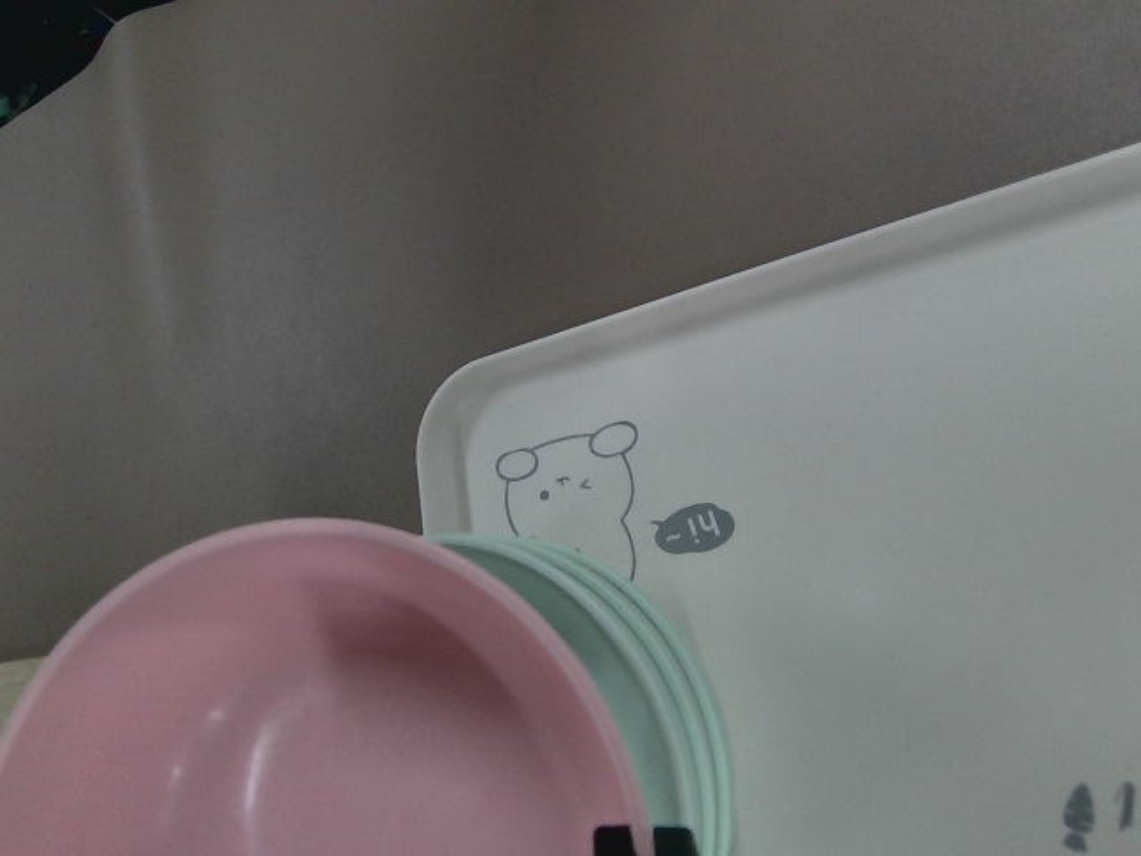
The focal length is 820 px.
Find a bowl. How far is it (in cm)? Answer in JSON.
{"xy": [320, 714], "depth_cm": 20.1}
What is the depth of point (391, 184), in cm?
37.6
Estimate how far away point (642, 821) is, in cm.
16.3
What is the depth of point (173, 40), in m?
0.470
